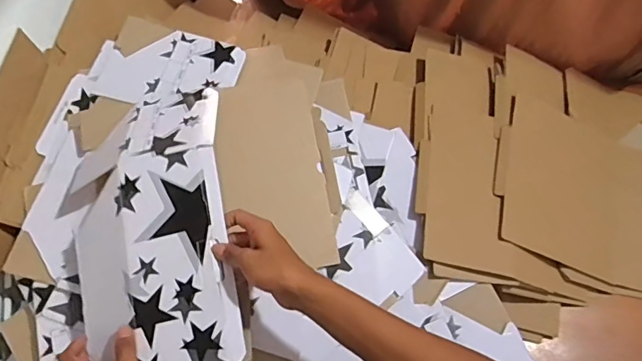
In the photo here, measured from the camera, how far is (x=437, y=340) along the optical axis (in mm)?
492

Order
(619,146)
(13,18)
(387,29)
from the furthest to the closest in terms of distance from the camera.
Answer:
1. (387,29)
2. (619,146)
3. (13,18)

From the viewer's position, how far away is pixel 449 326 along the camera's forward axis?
0.700 m

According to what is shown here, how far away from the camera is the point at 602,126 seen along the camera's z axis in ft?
2.942

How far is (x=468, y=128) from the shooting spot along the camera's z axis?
80.5cm

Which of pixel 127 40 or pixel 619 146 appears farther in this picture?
pixel 619 146

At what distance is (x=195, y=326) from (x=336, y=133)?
1.204 ft

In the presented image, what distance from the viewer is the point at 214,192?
0.584 meters

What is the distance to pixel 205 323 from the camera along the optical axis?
553 millimetres

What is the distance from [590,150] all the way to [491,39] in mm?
269

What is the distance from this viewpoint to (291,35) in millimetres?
908

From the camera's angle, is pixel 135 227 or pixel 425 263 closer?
pixel 135 227

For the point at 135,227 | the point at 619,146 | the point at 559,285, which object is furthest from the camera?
the point at 619,146

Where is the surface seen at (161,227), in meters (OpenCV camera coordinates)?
(-0.187, 0.055, 0.580)

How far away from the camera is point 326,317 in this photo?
50.2 cm

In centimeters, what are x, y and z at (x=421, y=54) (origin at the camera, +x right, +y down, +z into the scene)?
(18.2, -22.9, 87.9)

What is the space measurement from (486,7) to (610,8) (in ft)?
0.646

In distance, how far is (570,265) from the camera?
2.575 feet

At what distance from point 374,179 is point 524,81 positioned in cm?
33.4

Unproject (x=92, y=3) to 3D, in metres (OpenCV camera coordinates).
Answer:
(-0.380, -0.293, 0.821)

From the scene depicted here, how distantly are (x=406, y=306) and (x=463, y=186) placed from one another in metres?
0.203

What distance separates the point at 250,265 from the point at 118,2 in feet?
1.961

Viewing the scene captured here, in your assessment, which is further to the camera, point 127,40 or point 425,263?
point 127,40
